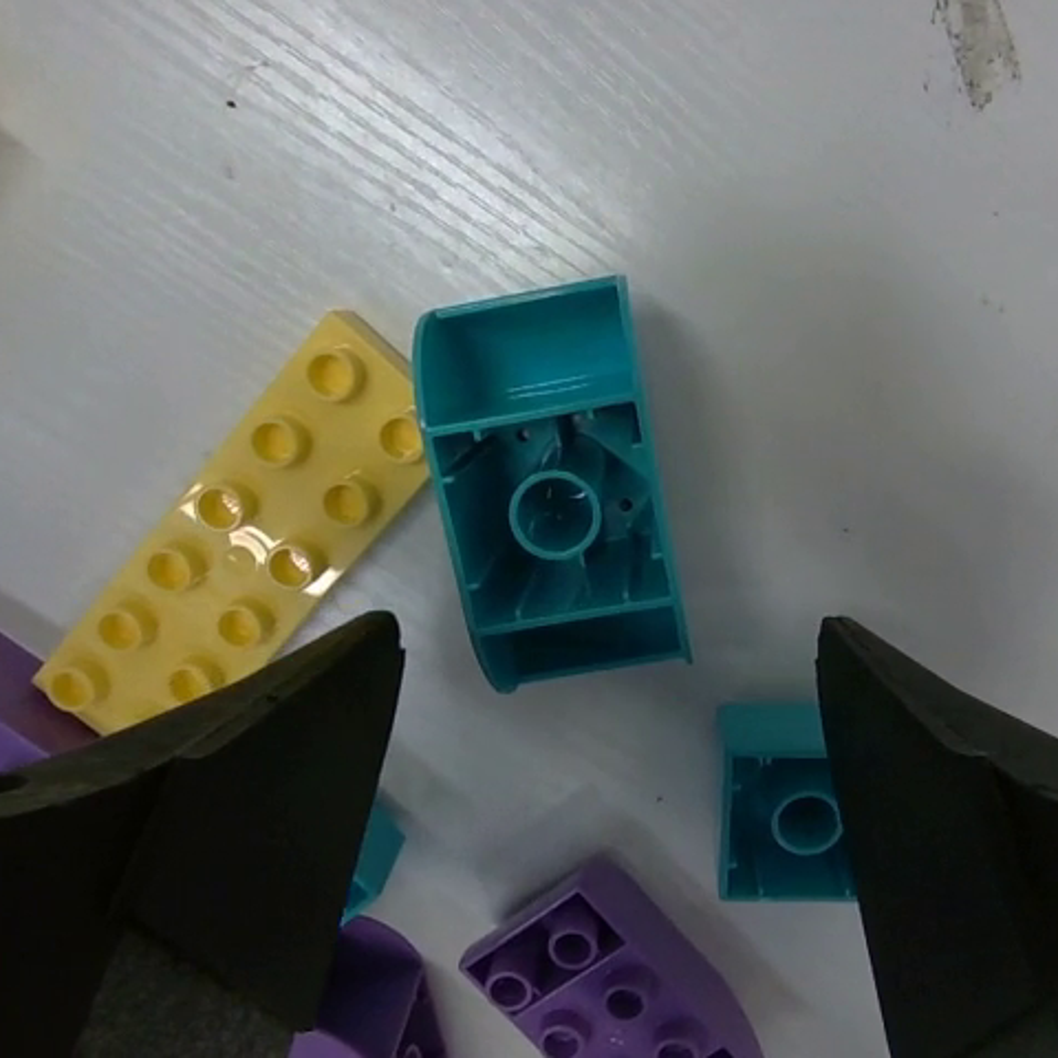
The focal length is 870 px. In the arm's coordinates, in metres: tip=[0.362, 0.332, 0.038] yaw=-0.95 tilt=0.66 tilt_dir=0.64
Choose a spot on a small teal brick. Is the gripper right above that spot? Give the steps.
Small teal brick: at (790, 805)
Going straight down, the gripper lands at: (605, 633)
Offset right in the image ≈ 0.033 m
Offset up in the image ≈ -0.035 m
Image right, in the arm's axes = (cos(yaw), sin(yaw)) = (cos(-0.95), sin(-0.95)) = (0.582, -0.813)
Image up, in the arm's axes = (-sin(yaw), cos(yaw)) = (0.813, 0.582)
Move = offset right · image right + offset up · image up = 0.033 · (0.582, -0.813) + (-0.035) · (0.813, 0.582) = (-0.009, -0.047) m
Goal = tip + move = (0.362, 0.332) + (-0.009, -0.047) = (0.353, 0.285) m
Distance to move = √((-0.009)² + (-0.047)²) = 0.048 m
Lined up (within 0.02 m)? 0.048 ≥ 0.02, so no
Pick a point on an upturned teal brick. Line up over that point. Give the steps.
Upturned teal brick: at (554, 497)
Going straight down, the gripper lands at: (605, 633)
Offset right in the image ≈ -0.006 m
Offset up in the image ≈ 0.025 m
Image right, in the arm's axes = (cos(yaw), sin(yaw)) = (cos(-0.95), sin(-0.95)) = (0.582, -0.813)
Image up, in the arm's axes = (-sin(yaw), cos(yaw)) = (0.813, 0.582)
Move = offset right · image right + offset up · image up = -0.006 · (0.582, -0.813) + 0.025 · (0.813, 0.582) = (0.017, 0.019) m
Goal = tip + move = (0.362, 0.332) + (0.017, 0.019) = (0.379, 0.351) m
Distance to move = √(0.017² + 0.019²) = 0.025 m
Lined up to begin with (within 0.02 m)? 0.025 ≥ 0.02, so no
